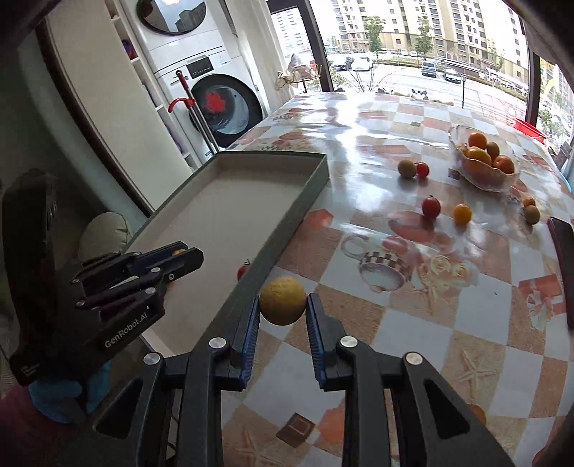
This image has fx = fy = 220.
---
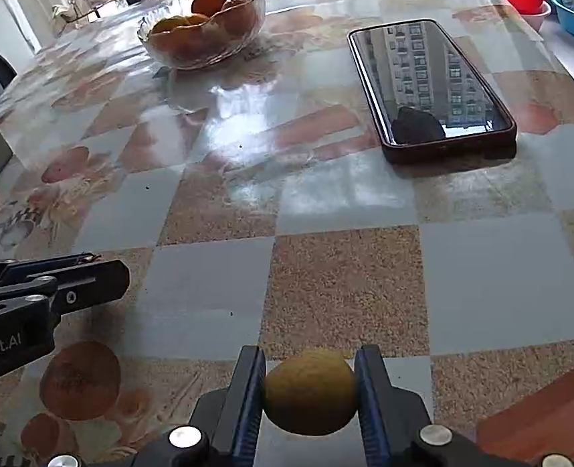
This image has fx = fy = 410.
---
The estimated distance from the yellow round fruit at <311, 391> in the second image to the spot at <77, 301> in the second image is eleven centimetres.
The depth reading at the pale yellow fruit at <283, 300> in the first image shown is ten centimetres.
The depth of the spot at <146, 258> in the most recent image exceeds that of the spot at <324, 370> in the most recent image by eleven centimetres.
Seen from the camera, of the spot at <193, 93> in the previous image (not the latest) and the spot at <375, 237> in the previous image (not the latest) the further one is the spot at <193, 93> in the previous image (not the latest).
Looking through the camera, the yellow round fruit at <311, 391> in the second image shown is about ten centimetres away.
